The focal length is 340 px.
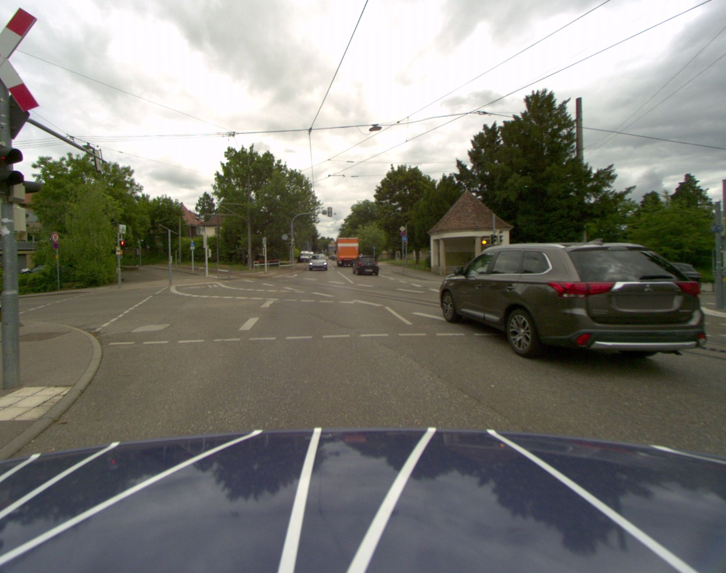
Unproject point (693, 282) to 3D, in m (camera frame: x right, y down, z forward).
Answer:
(3.24, -0.07, 3.86)

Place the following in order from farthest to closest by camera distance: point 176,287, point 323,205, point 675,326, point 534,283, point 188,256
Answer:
point 188,256 > point 323,205 > point 176,287 > point 534,283 > point 675,326

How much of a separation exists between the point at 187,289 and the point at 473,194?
23559 millimetres

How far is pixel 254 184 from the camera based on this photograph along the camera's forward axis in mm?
35052

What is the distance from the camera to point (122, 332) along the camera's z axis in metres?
7.81

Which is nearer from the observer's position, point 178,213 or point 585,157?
point 585,157

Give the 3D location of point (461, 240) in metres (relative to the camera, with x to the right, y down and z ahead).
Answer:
(7.28, -3.54, 26.85)

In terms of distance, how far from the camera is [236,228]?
41306mm

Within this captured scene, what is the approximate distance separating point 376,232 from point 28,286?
52.5 meters

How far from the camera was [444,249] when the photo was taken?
24824mm

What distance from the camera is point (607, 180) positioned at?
21.6m

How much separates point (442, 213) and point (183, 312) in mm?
21568

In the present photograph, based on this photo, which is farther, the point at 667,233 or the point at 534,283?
the point at 667,233

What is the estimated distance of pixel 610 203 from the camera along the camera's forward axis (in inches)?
857

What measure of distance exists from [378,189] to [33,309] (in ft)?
116

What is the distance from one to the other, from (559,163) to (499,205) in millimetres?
5183

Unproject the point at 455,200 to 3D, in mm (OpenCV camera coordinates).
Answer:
(6956, -6741, 26986)

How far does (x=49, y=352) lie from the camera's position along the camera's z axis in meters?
5.97

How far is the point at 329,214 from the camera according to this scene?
110 feet

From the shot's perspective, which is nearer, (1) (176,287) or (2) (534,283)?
(2) (534,283)

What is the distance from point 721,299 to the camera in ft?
12.0

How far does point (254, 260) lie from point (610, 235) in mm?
83839

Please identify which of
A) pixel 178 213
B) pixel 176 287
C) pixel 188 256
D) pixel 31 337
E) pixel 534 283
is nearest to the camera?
pixel 534 283
